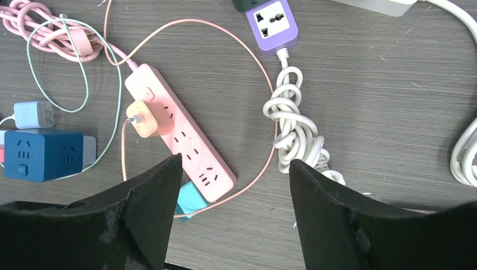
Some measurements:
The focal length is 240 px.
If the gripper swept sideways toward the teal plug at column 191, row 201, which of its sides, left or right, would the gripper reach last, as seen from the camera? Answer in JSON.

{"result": "left"}

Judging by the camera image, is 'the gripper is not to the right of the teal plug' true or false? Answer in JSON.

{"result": "false"}

